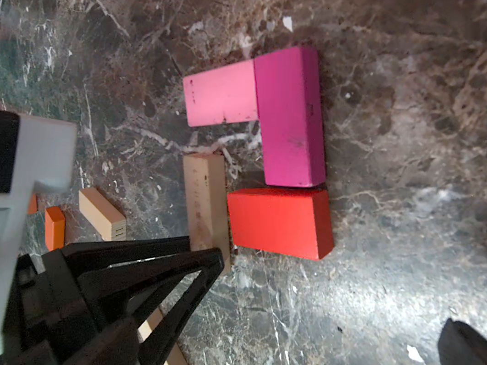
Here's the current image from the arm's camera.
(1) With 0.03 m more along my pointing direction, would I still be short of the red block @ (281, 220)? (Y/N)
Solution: Y
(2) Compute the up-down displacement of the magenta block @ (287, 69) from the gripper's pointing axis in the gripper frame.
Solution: 0.059 m up
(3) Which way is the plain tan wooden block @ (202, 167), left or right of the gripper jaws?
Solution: left
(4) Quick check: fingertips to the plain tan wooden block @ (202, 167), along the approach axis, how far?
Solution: 0.108 m
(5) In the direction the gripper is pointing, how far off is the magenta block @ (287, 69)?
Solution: 0.081 m
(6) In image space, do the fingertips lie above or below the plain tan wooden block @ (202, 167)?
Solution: below
